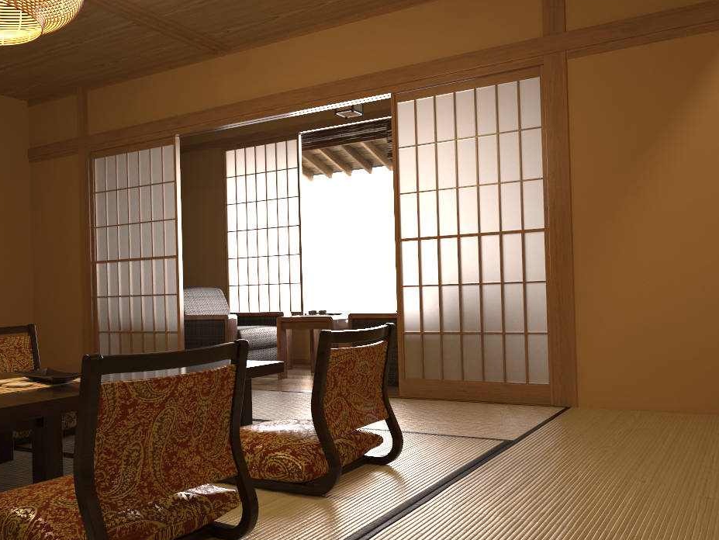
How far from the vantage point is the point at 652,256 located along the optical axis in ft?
11.8

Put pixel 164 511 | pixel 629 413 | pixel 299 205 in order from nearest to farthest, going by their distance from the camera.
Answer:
pixel 164 511 < pixel 629 413 < pixel 299 205

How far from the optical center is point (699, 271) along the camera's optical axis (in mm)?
3498

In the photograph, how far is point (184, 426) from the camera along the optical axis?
1688 millimetres

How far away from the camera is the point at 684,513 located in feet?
6.45

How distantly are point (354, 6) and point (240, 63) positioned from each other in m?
1.05

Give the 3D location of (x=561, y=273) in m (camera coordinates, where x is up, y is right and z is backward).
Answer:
(-0.02, 1.13, -3.84)

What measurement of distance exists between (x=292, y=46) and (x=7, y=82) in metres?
2.63

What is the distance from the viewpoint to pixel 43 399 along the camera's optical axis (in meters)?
2.15

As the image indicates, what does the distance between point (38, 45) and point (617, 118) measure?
3961mm

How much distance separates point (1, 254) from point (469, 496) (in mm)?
5238

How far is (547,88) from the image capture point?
390 centimetres

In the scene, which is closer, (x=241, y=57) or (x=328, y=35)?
(x=328, y=35)

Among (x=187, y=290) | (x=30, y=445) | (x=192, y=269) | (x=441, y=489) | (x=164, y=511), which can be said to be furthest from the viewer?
(x=192, y=269)

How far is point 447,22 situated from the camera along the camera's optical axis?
4229 mm

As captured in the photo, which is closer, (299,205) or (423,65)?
(423,65)

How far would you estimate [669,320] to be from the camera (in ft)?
11.7

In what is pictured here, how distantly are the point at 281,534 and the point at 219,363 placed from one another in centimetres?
142

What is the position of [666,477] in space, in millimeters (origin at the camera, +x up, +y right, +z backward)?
(-713, 1055, -2340)

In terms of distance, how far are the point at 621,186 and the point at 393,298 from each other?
9521 mm

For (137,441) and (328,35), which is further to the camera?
(328,35)

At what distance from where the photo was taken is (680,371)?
139 inches

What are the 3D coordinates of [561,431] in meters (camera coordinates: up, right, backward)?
(-0.75, 0.93, -3.15)
